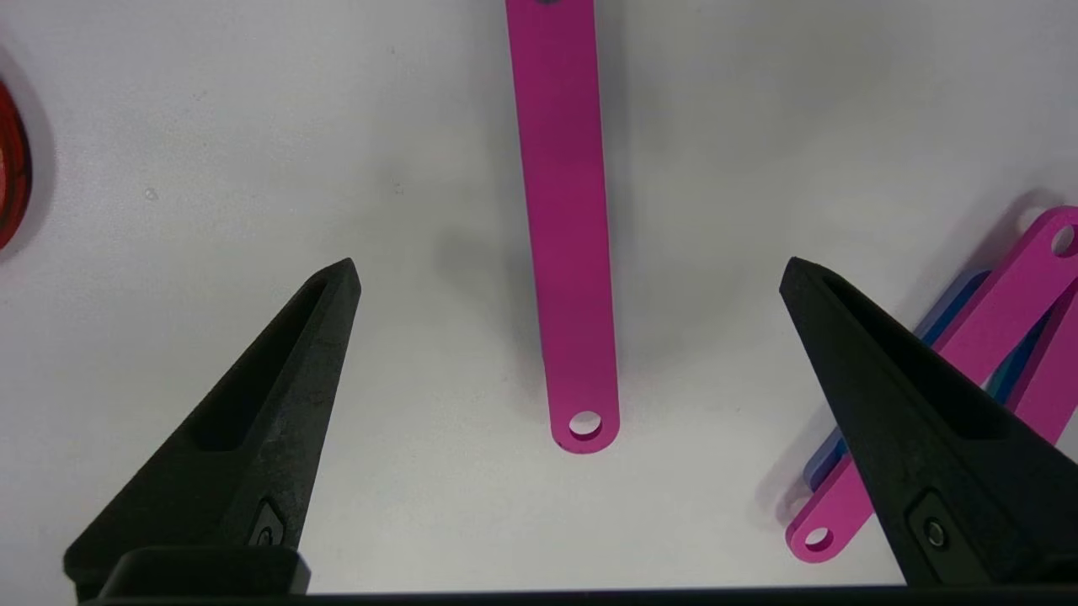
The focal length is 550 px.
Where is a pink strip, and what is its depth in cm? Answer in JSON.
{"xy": [552, 26], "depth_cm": 12.0}
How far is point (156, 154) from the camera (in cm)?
13.5
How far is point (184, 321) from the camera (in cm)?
14.9
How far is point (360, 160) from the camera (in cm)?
13.9
